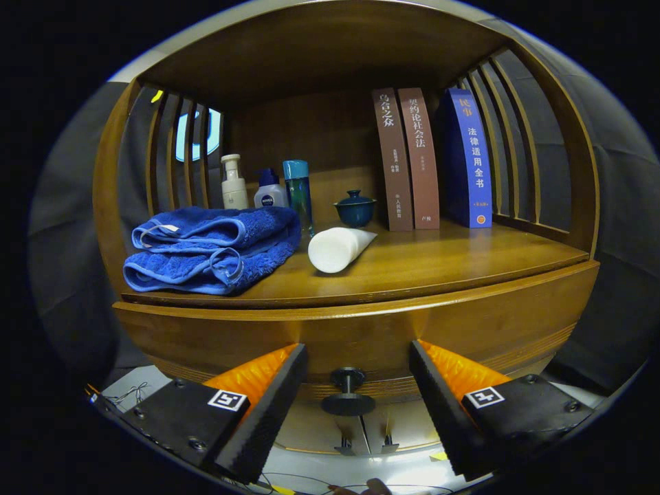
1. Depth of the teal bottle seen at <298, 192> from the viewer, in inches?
The teal bottle seen at <298, 192> sits about 13.4 in away.
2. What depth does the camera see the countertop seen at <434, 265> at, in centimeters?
Looks like 17.2 cm.
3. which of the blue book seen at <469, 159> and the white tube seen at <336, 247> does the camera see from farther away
The blue book is the farther one.
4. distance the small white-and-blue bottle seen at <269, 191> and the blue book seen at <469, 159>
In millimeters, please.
That's roughly 324 mm.
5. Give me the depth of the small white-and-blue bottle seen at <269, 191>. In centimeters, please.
36.9 cm.
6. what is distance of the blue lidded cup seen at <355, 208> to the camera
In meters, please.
Depth: 0.352 m.
